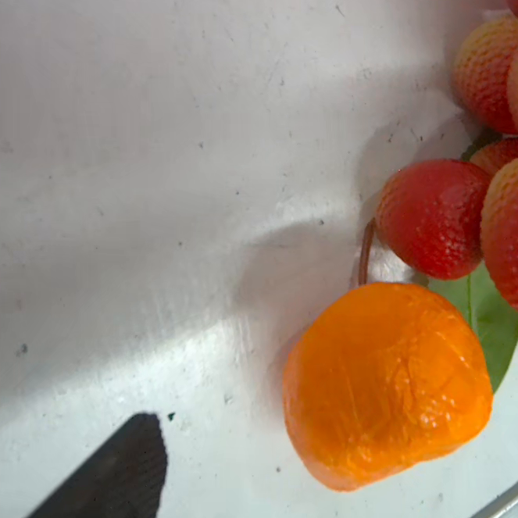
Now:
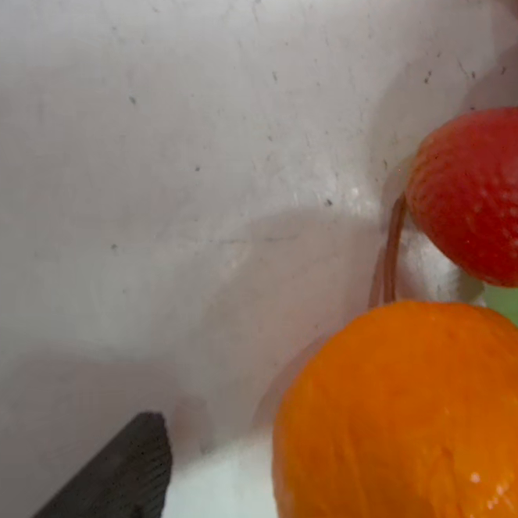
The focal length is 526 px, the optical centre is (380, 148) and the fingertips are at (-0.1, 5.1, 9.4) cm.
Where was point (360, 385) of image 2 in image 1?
[348, 326]
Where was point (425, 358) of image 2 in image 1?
[391, 310]
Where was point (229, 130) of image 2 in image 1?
[259, 168]
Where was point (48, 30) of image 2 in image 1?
[154, 98]
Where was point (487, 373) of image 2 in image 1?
[430, 319]
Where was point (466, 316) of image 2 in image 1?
[417, 289]
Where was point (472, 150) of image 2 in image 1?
[419, 184]
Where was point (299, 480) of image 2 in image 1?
[309, 391]
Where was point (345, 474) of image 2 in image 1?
[340, 381]
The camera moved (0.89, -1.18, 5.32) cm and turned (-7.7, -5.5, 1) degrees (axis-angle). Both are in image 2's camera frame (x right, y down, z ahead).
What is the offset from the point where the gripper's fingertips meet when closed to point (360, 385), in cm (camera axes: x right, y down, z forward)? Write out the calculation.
Same point in image 1: (348, 326)
Lens distortion: small
With the camera's turn undone = (348, 326) rotated by (7.7, 5.5, -1) degrees = (401, 250)
Disparity in y = 250 - 385 = -135 px
Pixels from centre = 250 - 148 = 102 px
Depth = (focal length * move down - pixels from centre * move ahead) / disparity = (526 * (-1.18) - 102 * 5.32) / (-135) = (-620.68 - 542.64) / (-135) = -1163.32 / (-135) = 8.6 cm
Right of the camera ≈ -0.3 cm
Down from the camera ≈ 3.6 cm
Offset = (right, down, depth) - fingertips = (-0.3, 3.6, 8.6) - (-0.1, 5.1, 9.4) = (-0.2, -1.5, -0.8) cm
Is that point where the fingertips would close? maybe
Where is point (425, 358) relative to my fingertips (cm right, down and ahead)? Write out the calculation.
Same point in image 1: (391, 310)
Lens distortion: small
With the camera's turn undone = (391, 310) rotated by (7.7, 5.5, -1) degrees = (443, 235)
Disparity in y = 235 - 358 = -123 px
Pixels from centre = 235 - 148 = 87 px
Depth = (focal length * move down - pixels from centre * move ahead) / disparity = (526 * (-1.18) - 87 * 5.32) / (-123) = (-620.68 - 462.84) / (-123) = -1083.52 / (-123) = 8.8 cm
Right of the camera ≈ 0.8 cm
Down from the camera ≈ 3.3 cm
Offset = (right, down, depth) - fingertips = (0.8, 3.3, 8.8) - (-0.1, 5.1, 9.4) = (0.9, -1.8, -0.6) cm
Is that point where the fingertips would close? no
